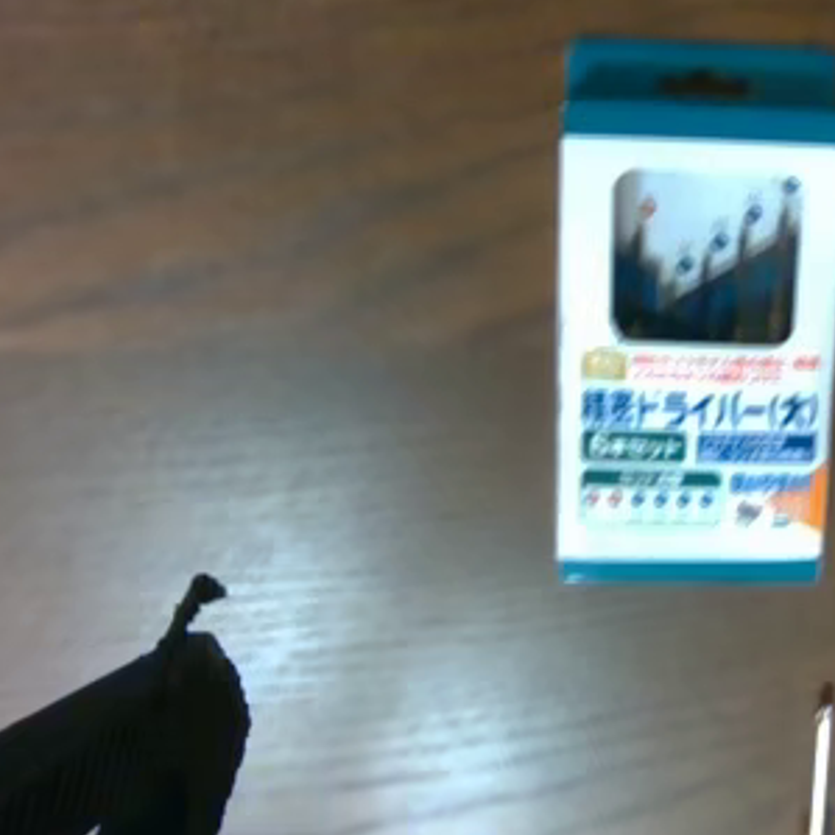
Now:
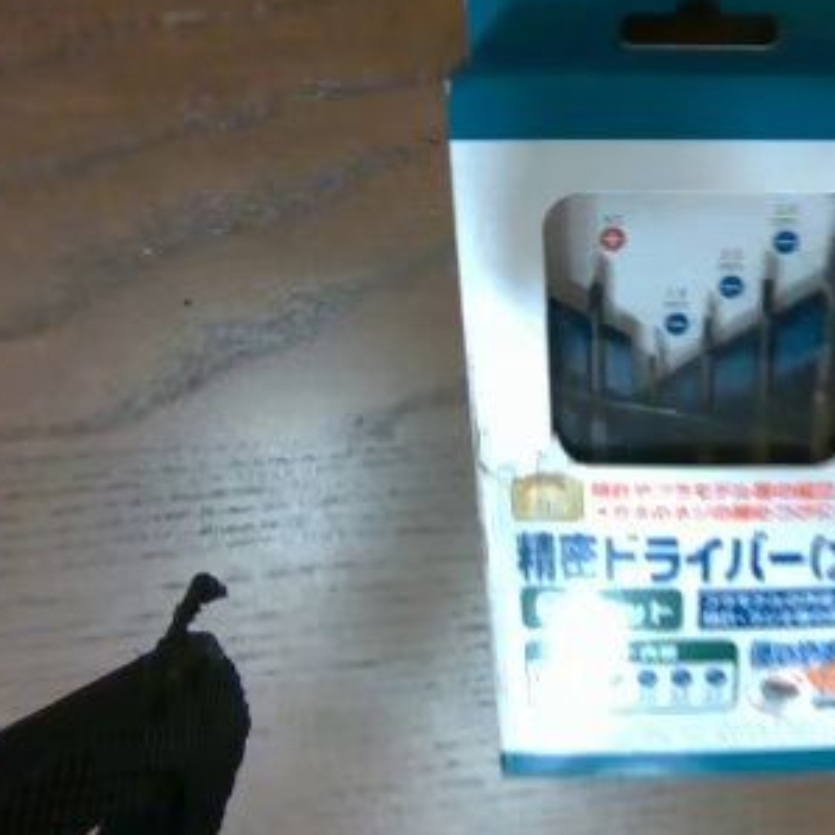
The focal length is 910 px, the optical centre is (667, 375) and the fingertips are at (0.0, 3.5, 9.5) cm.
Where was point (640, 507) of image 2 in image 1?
[661, 372]
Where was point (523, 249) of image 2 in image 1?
[601, 201]
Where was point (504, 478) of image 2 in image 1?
[577, 351]
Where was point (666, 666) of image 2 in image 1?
[673, 490]
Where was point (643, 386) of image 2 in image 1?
[666, 298]
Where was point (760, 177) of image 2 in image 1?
[741, 163]
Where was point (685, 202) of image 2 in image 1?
[695, 183]
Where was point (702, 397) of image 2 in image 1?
[701, 306]
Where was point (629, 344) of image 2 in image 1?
[657, 274]
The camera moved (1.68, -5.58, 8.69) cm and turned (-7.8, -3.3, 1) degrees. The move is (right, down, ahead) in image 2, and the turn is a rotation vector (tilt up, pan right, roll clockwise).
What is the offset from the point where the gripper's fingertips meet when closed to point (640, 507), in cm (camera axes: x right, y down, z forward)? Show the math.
Same point in image 1: (661, 372)
Lens distortion: small
With the camera's turn undone = (661, 372) rotated by (7.8, 3.3, -1) degrees = (713, 247)
Disparity in y = 247 - 507 = -260 px
Pixels from centre = 247 - 375 = -128 px
Depth = (focal length * move down - pixels from centre * move ahead) / disparity = (910 * (-5.58) - (-128) * 8.69) / (-260) = (-5077.8 - (-1112.32)) / (-260) = -3965.48 / (-260) = 15.3 cm
Right of the camera = (x - centre x) * depth / focal length = (640 - 667) * 15.3 / 910 = -0.5 cm
Down from the camera = (y - centre y) * depth / focal length = (507 - 375) * 15.3 / 910 = 2.2 cm
From the fingertips = (right, down, depth) - fingertips = (-0.5, 2.2, 15.3) - (0.0, 3.5, 9.5) = (-0.5, -1.3, 5.8) cm
Is that point where the fingertips would close? no
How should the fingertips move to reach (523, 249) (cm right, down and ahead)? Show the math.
Same point in image 1: (601, 201)
Lens distortion: small
With the camera's turn undone = (601, 201) rotated by (7.8, 3.3, -1) degrees = (648, 70)
Disparity in y = 70 - 249 = -179 px
Pixels from centre = 70 - 375 = -305 px
Depth = (focal length * move down - pixels from centre * move ahead) / disparity = (910 * (-5.58) - (-305) * 8.69) / (-179) = (-5077.8 - (-2650.45)) / (-179) = -2427.35 / (-179) = 13.6 cm
Right of the camera = (x - centre x) * depth / focal length = (523 - 667) * 13.6 / 910 = -2.2 cm
Down from the camera = (y - centre y) * depth / focal length = (249 - 375) * 13.6 / 910 = -1.9 cm
From the fingertips = (right, down, depth) - fingertips = (-2.2, -1.9, 13.6) - (0.0, 3.5, 9.5) = (-2.2, -5.4, 4.1) cm
Is that point where the fingertips would close? no
